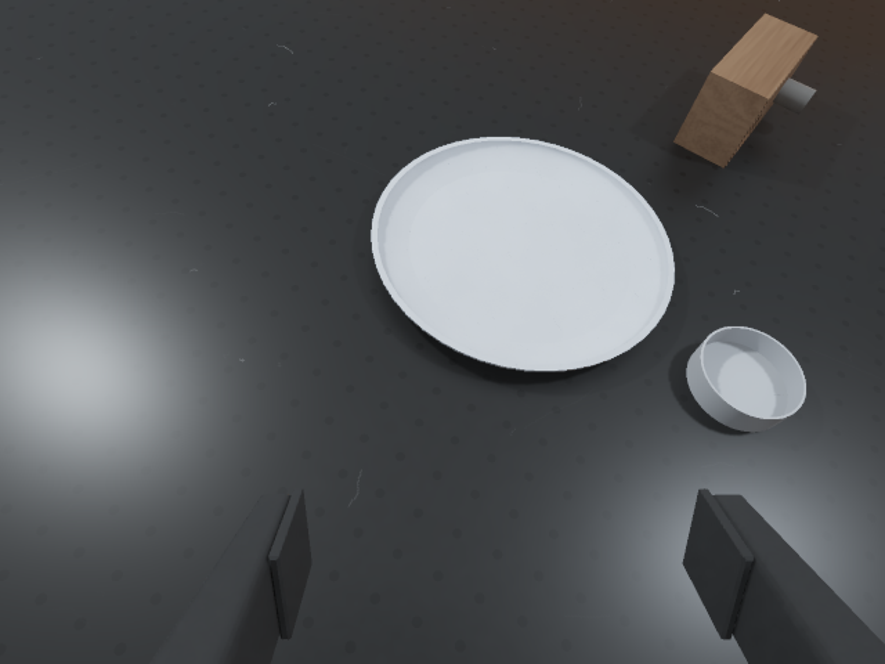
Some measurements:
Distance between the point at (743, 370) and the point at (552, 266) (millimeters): 112 mm
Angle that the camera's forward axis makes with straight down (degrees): 33°
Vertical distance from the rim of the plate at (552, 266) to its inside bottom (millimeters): 10 mm
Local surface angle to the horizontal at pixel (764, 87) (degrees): 1°
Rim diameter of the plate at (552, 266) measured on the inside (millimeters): 162 mm
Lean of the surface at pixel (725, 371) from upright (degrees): 90°
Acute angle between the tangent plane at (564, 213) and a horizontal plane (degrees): 0°
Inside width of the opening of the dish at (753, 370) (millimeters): 49 mm
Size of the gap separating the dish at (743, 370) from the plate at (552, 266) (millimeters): 23 mm
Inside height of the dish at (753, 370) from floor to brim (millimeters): 13 mm
